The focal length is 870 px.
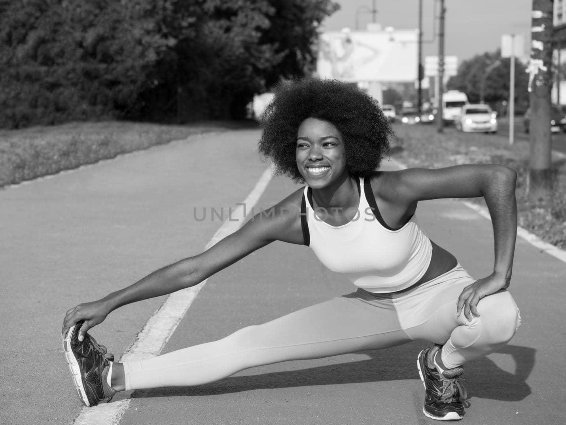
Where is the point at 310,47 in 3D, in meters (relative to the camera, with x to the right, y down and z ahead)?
(1.57, -9.47, 50.16)

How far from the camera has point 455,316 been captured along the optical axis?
3888 mm

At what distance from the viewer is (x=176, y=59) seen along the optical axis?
34.6 m

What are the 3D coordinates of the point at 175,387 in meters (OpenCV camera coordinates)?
(-0.55, 0.89, 4.45)

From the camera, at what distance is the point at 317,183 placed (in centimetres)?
409

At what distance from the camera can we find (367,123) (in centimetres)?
428

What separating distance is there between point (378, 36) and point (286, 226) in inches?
2454

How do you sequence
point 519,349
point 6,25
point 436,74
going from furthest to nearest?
1. point 436,74
2. point 6,25
3. point 519,349

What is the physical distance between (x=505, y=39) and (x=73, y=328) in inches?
818

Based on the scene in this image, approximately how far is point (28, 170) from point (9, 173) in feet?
1.68

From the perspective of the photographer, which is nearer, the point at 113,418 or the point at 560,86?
the point at 113,418

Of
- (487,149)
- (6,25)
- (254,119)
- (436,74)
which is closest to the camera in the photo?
(487,149)

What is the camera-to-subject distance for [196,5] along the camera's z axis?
37157 mm

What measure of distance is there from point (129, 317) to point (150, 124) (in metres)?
27.1

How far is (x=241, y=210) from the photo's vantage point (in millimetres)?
11195

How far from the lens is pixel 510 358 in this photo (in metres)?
5.05

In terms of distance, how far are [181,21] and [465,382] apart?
3014 centimetres

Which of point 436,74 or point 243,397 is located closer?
point 243,397

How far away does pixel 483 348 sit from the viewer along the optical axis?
12.7 ft

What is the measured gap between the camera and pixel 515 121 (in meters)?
76.3

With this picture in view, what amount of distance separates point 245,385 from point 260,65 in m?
37.6

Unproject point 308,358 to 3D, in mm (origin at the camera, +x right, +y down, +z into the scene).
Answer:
(126, 713, 4258)
